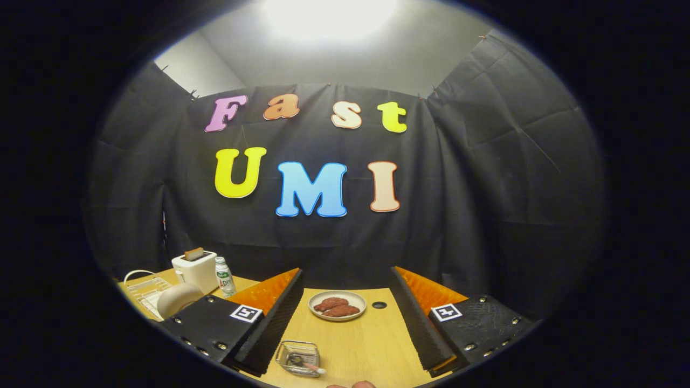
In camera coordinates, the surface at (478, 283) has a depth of 60 cm.
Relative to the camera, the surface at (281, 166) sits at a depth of 83 cm.
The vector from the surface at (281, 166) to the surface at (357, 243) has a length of 59 cm.
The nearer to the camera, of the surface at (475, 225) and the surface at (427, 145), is the surface at (475, 225).
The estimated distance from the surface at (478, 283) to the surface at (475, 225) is 35 cm.
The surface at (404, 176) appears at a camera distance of 93 cm.
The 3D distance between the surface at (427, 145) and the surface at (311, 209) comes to 79 cm.
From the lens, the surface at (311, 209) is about 84 cm away.
